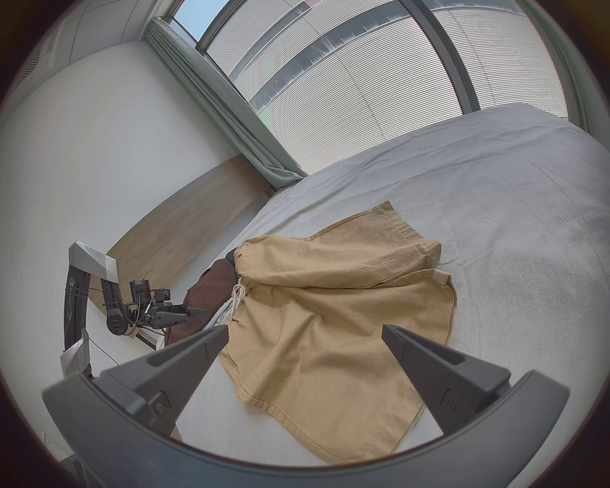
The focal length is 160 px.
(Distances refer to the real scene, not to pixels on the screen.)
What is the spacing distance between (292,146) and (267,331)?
1.315 metres

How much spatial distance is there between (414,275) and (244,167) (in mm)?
1429

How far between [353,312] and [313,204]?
49.3 cm

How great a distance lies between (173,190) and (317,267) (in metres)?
1.115

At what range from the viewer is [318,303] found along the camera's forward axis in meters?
0.239

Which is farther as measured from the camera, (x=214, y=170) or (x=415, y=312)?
(x=214, y=170)

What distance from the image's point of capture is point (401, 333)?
0.235 feet

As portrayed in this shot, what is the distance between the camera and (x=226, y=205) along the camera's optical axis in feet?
3.629

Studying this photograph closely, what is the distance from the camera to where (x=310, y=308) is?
251 millimetres

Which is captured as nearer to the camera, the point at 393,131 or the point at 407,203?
the point at 407,203

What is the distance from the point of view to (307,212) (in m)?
0.615

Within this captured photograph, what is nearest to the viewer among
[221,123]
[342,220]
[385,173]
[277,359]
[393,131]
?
[277,359]

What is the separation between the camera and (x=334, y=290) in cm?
23.7

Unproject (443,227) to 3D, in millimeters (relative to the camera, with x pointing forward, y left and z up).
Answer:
(217, -227, 27)

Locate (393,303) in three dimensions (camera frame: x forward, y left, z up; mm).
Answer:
(173, -105, -69)

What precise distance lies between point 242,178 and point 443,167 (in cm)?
129.7

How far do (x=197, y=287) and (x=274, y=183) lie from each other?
1050mm

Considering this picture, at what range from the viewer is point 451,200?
24.3 cm

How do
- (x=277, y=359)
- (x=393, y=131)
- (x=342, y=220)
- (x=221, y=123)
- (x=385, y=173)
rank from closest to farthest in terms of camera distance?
(x=277, y=359) → (x=342, y=220) → (x=385, y=173) → (x=393, y=131) → (x=221, y=123)

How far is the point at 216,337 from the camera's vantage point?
7.5 centimetres

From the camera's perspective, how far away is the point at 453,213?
221 mm

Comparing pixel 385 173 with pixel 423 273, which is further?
pixel 385 173

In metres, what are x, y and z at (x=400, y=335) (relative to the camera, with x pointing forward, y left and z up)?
(0.071, -0.050, -0.047)
